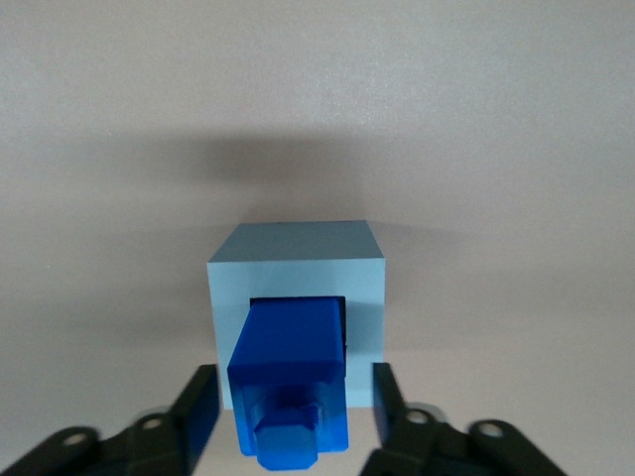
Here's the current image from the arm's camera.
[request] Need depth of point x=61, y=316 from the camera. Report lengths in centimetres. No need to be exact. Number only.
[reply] 29
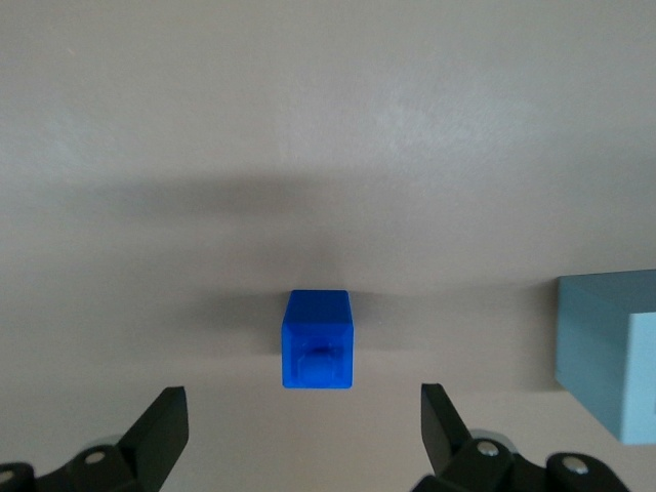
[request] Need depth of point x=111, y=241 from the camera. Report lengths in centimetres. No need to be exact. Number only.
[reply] 30
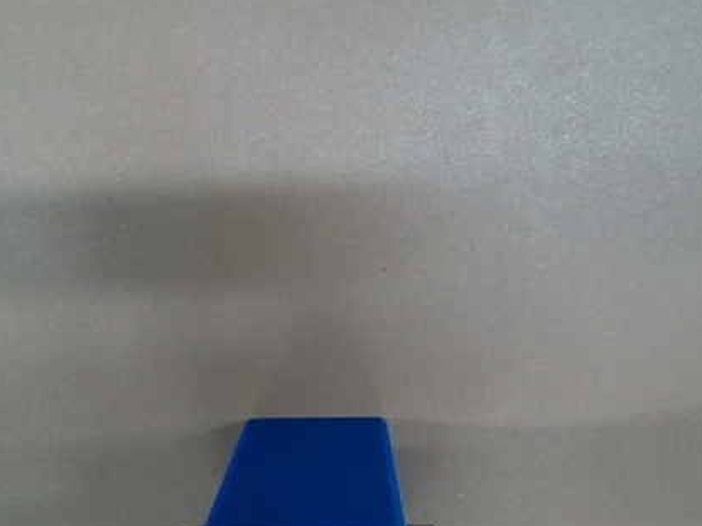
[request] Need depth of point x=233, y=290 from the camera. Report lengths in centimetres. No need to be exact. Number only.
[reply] 20
